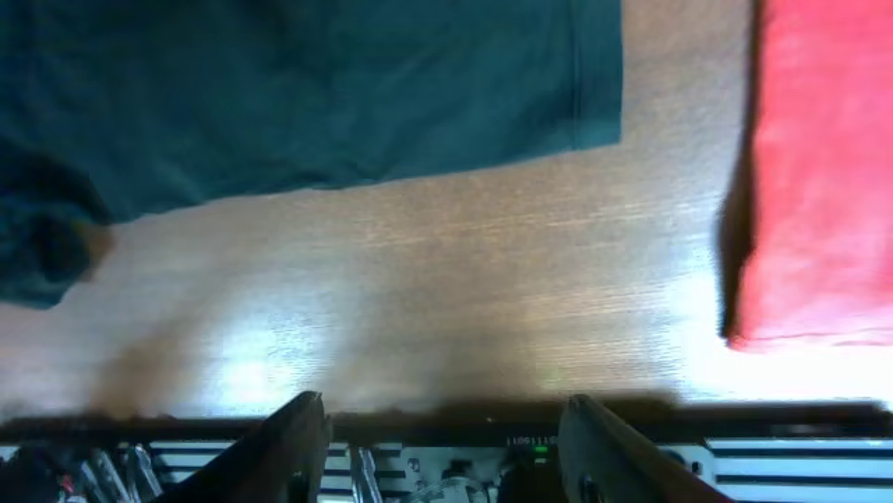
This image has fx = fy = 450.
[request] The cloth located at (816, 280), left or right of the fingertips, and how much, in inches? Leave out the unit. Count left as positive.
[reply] -7.2
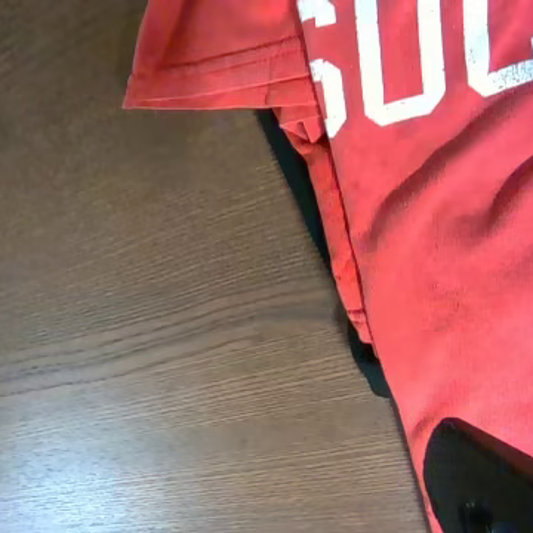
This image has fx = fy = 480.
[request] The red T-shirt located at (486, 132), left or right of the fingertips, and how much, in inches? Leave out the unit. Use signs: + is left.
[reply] -3.9
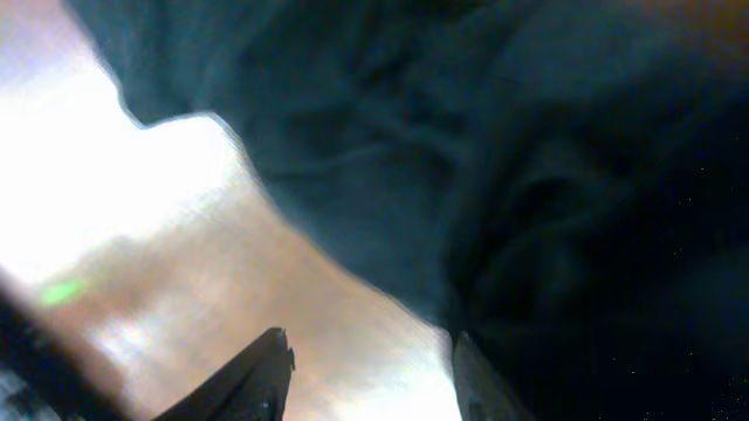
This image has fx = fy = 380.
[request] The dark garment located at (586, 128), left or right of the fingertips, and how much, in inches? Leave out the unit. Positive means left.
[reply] -2.6
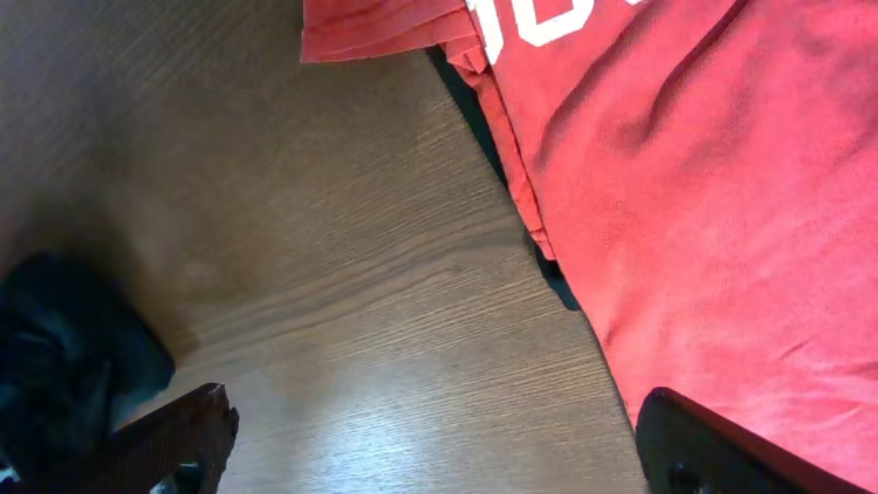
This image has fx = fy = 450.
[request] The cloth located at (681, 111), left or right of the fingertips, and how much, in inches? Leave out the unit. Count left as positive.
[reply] -3.5
